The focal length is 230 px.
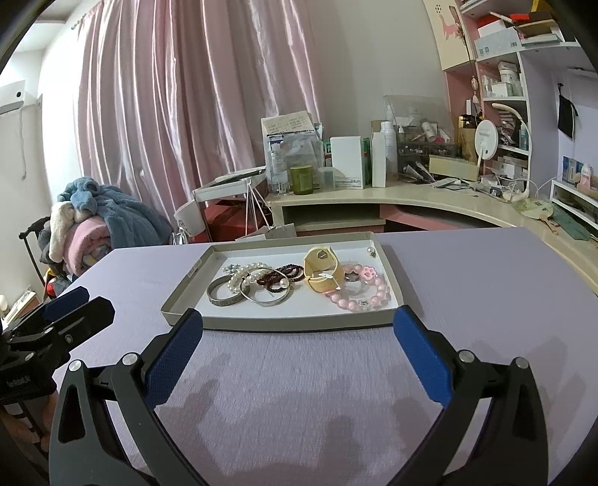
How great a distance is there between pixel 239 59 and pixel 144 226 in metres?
0.975

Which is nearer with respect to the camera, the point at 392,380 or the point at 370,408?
the point at 370,408

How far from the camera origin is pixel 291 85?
2.983ft

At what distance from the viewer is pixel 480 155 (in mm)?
681

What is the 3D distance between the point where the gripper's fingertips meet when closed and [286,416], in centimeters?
11.3

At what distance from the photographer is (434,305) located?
239 millimetres

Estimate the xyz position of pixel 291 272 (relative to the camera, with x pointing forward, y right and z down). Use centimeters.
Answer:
(34.9, -1.1, 4.5)

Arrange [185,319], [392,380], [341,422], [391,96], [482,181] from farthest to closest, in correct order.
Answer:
1. [391,96]
2. [482,181]
3. [392,380]
4. [341,422]
5. [185,319]

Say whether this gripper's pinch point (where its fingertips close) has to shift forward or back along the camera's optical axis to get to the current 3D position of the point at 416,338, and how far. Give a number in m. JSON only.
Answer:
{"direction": "back", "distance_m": 0.047}

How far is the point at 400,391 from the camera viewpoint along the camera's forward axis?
6.18 inches

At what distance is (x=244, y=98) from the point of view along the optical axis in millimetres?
932

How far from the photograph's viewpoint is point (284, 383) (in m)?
0.186

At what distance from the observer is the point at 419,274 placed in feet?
0.984

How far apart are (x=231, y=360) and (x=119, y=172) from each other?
1482mm

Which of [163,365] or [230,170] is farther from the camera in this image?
[230,170]

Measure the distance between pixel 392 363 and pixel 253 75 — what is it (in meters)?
1.208

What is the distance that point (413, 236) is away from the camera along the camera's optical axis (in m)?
0.406

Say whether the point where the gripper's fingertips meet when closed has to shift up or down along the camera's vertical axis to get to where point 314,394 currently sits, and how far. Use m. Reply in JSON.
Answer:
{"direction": "down", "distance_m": 0.097}

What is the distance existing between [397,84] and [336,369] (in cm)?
120.1

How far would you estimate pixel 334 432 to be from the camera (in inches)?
5.33

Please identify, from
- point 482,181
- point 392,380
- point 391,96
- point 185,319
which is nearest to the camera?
point 185,319

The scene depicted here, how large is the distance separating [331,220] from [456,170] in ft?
1.855

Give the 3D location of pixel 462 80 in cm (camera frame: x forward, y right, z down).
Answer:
(74.8, 86.9, -86.4)

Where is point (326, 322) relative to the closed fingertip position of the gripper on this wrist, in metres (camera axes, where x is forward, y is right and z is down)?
(0.099, 0.028, 0.046)

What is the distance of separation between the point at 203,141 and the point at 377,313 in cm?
112.1

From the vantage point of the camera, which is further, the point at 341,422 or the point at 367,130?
the point at 367,130

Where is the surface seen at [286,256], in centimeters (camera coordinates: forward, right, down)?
(39.8, -2.1, 2.2)
